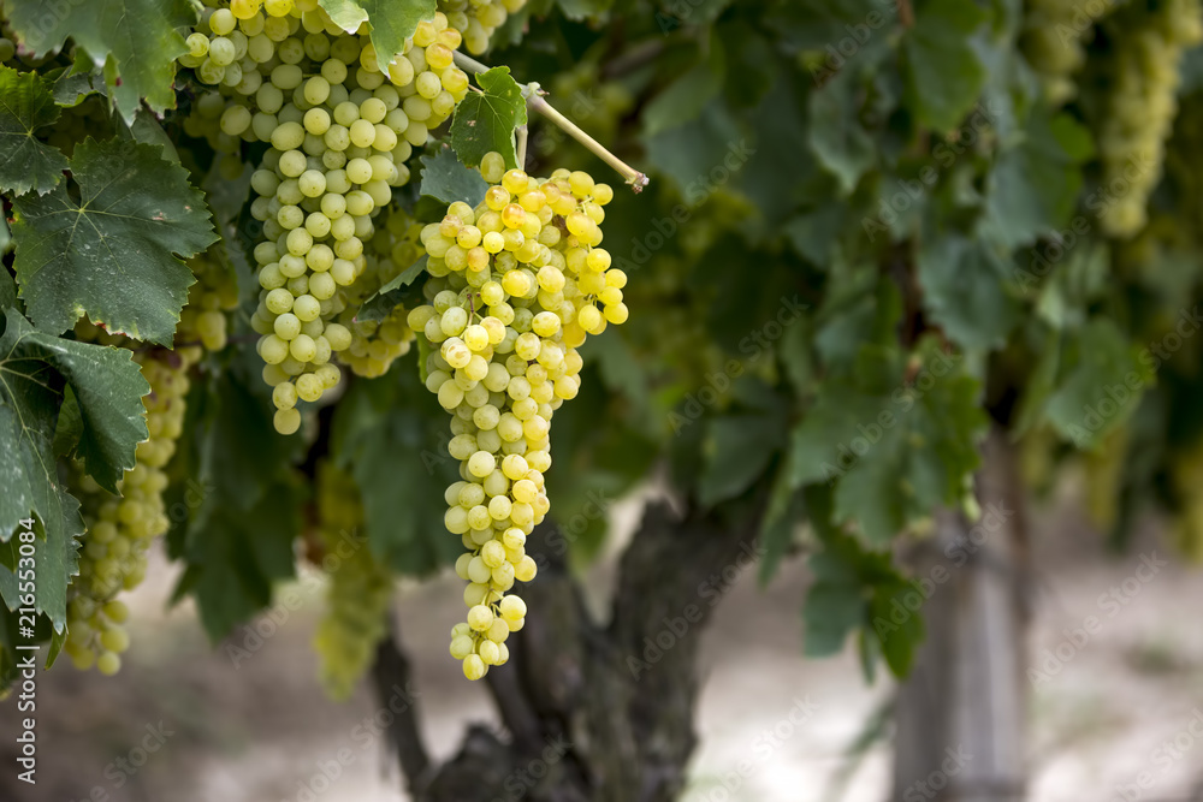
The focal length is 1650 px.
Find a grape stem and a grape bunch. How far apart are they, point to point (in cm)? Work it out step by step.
Grape stem: at (563, 123), depth: about 71.1 cm
Grape bunch: at (510, 369), depth: about 70.7 cm
Gap in the image plane: about 10.9 cm
Depth gap = 71.1 - 70.7 = 0.4 cm
Distance = sqrt(gap in the image plane^2 + depth gap^2) = sqrt(10.9^2 + 0.4^2) = 10.9 cm
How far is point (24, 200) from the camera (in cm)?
71.1
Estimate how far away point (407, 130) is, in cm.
73.6
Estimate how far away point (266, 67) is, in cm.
72.8
